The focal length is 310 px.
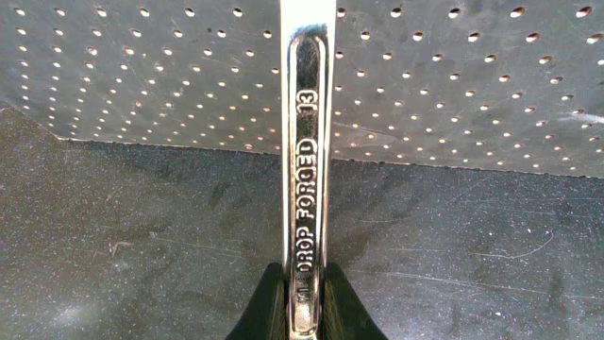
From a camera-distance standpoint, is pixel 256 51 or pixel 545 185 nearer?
pixel 256 51

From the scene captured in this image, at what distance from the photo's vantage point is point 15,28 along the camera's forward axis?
18.9cm

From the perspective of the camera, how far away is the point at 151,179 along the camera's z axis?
0.291 m

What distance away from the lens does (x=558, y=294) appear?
0.219 meters

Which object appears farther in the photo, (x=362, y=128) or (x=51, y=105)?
(x=51, y=105)

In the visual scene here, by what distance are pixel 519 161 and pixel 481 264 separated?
8.7cm

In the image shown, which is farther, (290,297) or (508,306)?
(508,306)

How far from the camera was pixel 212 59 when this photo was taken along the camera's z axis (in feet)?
0.619

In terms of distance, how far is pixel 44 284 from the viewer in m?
0.263

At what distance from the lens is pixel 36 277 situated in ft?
0.874

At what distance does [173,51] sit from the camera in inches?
7.37

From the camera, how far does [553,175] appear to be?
0.251 m

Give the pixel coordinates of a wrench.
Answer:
(307, 142)

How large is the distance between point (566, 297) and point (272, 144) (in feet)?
0.818

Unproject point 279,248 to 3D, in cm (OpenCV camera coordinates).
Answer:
(-1.4, 6.4, 25.3)

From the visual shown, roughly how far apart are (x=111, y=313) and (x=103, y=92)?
7.00 inches

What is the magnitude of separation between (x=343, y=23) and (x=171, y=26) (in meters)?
0.096

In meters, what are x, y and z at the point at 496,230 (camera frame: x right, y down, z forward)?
(0.158, 0.047, 0.240)
